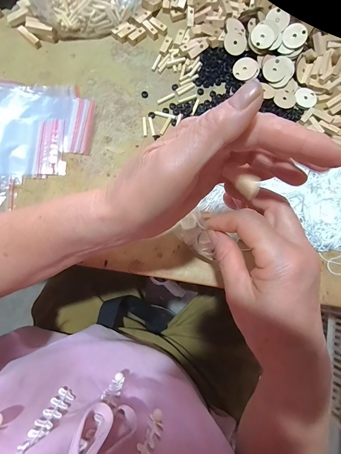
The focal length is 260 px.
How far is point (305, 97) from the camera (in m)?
0.39
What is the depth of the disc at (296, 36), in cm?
38.2
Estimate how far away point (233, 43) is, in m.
0.39
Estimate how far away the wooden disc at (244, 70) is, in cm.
38.6
